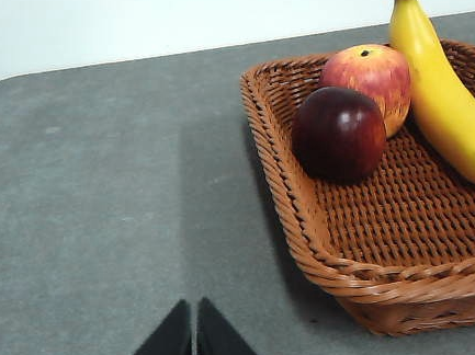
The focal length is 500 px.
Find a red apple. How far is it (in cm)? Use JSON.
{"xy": [368, 68], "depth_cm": 36.8}
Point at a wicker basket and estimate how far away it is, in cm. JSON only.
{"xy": [419, 249], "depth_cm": 29.3}
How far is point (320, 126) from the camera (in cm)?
33.5
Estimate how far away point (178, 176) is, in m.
0.421
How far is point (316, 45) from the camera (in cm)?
66.7
